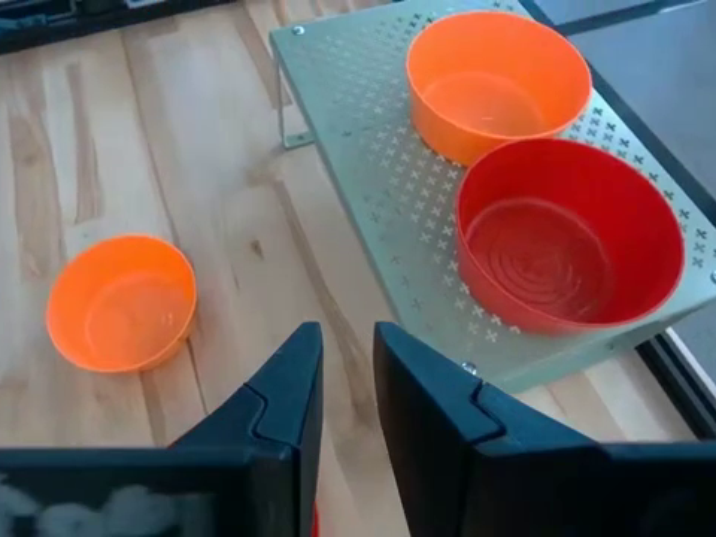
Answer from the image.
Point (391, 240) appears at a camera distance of 31.3 cm.
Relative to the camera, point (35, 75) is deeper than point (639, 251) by 24.8 cm.
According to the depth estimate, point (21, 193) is 46.4 cm from the camera.
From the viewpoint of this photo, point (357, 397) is 40.1 cm away.
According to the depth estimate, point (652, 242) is 28.5 cm from the camera.
